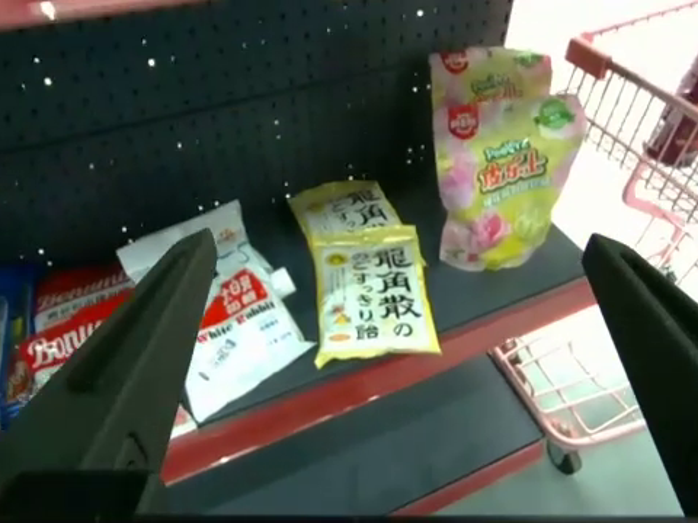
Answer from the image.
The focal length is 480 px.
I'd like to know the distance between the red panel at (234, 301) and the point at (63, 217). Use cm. 24.3
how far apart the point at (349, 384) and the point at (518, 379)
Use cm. 51.8
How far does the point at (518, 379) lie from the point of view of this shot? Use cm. 89.6
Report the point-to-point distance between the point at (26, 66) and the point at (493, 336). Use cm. 56.0
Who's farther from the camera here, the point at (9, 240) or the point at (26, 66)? point at (9, 240)
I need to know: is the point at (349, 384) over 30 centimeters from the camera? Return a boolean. True
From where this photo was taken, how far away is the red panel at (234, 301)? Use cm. 51.9
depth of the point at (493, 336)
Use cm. 55.7
